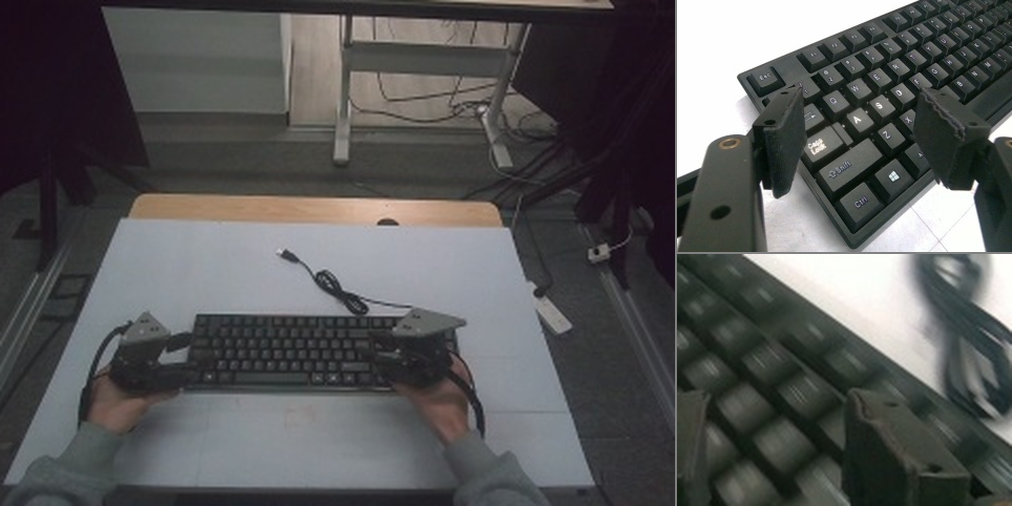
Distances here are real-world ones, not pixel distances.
### Measure the point at (x=883, y=342) to the point at (x=731, y=405), straight line. No need to be exact.
The distance is about 85 mm.

### How far from the camera would you say the point at (x=844, y=322) is? No need to be exact.
The depth is 229 mm.

### Give the depth of the point at (x=996, y=342) relative to the camera. No need to be exact.
197 mm or so.

### Which is farther from the spot the photo was taken from, the point at (x=932, y=282) or the point at (x=731, y=405)?
the point at (x=932, y=282)

